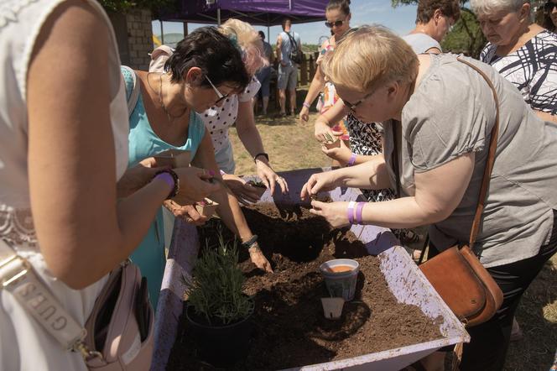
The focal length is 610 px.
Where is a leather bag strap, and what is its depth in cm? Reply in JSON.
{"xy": [487, 163], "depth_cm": 151.4}
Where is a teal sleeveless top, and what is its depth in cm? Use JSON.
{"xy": [137, 154], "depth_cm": 177.2}
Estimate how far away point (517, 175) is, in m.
1.552
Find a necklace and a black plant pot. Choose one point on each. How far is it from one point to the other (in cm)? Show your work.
Necklace: pixel (162, 101), depth ≈ 184.3 cm
Black plant pot: pixel (220, 339), depth ≈ 145.5 cm
Difference across the image ≈ 65.2 cm
Depth difference = 184.3 - 145.5 = 38.8 cm
Straight-line distance = sqrt(difference across the image^2 + depth difference^2) = sqrt(65.2^2 + 38.8^2) = 75.9 cm
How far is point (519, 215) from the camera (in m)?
1.586
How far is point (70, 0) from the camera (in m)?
0.933
